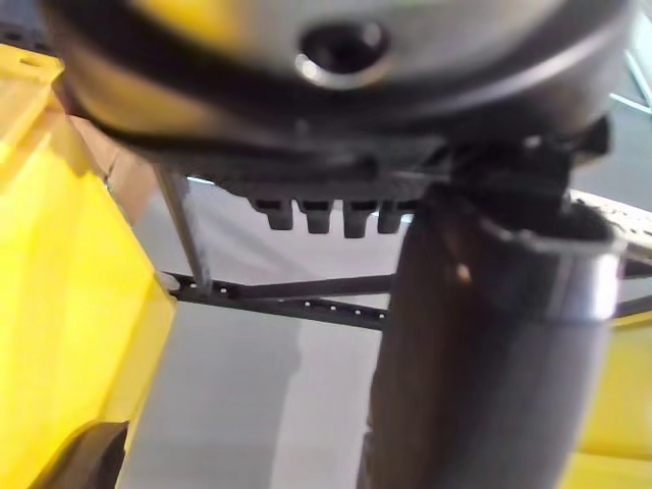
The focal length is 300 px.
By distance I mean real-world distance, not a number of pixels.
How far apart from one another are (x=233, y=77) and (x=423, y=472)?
0.078 metres

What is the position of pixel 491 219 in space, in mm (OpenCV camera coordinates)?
(25, -7, 51)

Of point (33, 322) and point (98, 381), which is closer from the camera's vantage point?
point (33, 322)

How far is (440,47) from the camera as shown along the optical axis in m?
0.042

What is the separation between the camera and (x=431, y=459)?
0.196ft

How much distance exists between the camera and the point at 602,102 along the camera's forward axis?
0.167 ft

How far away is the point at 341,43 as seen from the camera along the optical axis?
0.142ft

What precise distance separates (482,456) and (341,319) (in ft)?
2.024

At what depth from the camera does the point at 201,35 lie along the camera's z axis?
4.3 centimetres

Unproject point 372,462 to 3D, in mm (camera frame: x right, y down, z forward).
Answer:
(8, 49, 76)

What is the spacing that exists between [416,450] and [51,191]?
26.5 centimetres

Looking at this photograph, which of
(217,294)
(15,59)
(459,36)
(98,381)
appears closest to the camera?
(459,36)

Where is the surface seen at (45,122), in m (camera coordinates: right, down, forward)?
(-0.181, -0.087, 0.186)

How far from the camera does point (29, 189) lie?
18.4 centimetres

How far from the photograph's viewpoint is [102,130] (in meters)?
0.053

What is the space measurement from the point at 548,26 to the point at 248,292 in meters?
0.618

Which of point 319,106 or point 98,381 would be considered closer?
point 319,106

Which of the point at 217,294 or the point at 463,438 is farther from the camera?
the point at 217,294

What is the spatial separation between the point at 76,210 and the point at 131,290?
16.9 cm

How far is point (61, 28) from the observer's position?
0.041 m

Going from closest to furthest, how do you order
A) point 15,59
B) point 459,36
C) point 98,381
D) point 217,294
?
point 459,36, point 15,59, point 98,381, point 217,294

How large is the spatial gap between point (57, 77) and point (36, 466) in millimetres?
303

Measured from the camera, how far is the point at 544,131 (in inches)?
2.07
